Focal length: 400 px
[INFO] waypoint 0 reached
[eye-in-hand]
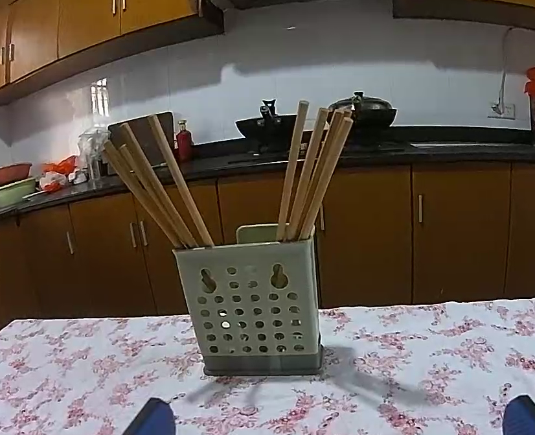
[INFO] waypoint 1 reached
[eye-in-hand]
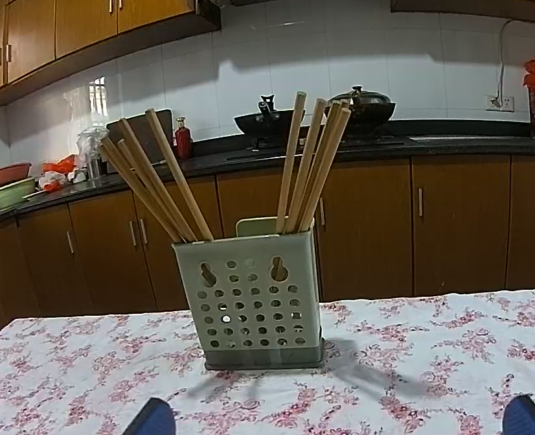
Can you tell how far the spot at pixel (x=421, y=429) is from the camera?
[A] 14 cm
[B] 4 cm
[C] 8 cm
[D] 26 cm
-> [D]
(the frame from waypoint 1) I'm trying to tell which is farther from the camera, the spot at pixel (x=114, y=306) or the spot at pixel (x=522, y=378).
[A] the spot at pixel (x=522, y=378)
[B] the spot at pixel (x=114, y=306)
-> [B]
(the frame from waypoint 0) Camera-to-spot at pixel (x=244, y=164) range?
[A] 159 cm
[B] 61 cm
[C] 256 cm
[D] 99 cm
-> [A]
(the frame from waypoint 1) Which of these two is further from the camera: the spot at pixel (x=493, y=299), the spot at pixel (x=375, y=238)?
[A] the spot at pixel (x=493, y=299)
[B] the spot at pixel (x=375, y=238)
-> [B]
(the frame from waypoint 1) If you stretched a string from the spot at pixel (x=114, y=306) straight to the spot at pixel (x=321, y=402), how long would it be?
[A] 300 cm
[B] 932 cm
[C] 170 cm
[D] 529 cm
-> [C]
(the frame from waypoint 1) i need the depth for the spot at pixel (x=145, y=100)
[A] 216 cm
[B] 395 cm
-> [A]
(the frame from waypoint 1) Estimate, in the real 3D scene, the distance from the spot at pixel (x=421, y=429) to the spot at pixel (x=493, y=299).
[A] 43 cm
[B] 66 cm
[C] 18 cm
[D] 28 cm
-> [D]
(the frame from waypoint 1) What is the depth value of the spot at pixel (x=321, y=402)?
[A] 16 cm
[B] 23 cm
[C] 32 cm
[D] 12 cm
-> [C]
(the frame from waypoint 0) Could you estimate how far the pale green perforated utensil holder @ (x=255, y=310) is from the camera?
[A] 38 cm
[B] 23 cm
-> [A]
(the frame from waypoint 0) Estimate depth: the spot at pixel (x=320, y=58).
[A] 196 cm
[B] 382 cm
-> [A]
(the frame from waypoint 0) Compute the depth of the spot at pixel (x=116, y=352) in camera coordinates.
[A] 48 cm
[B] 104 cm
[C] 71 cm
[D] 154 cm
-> [A]
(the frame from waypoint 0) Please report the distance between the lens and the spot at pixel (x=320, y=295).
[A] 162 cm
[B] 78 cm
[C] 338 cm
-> [A]
